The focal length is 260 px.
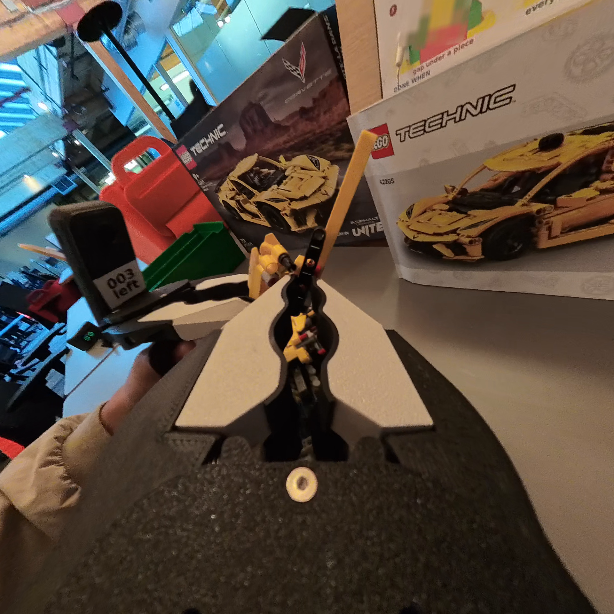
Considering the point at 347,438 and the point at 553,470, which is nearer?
the point at 347,438

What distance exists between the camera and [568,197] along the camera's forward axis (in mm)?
178

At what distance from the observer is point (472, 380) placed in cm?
21.9

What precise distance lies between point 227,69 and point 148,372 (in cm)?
588.4

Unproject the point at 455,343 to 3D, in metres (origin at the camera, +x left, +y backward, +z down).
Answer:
(-0.142, -0.246, 0.035)

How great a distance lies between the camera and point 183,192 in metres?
0.729

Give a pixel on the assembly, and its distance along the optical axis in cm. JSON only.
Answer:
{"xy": [299, 342], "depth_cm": 26.1}

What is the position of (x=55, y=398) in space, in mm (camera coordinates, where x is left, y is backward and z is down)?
(918, -939, 334)

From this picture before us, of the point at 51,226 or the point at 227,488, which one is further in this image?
the point at 51,226

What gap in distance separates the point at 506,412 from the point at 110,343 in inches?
34.10

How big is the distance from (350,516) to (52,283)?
11.593ft

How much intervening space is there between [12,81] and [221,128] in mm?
6904

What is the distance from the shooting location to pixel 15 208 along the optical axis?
4.816 meters

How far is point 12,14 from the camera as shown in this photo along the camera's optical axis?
321.4 centimetres

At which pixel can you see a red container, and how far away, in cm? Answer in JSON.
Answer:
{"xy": [149, 192], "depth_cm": 66.6}

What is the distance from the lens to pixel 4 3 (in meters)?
3.157

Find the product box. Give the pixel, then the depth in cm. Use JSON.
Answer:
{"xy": [275, 159], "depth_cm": 39.3}

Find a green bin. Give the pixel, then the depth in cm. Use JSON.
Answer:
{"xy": [199, 252], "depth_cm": 56.5}

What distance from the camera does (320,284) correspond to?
12.5cm

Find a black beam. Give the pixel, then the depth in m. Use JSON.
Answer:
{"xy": [310, 259], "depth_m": 0.142}

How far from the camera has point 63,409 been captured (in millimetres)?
609

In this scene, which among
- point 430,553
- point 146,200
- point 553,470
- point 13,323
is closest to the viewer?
point 430,553

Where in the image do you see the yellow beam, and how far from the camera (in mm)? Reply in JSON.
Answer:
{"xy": [349, 189], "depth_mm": 136}
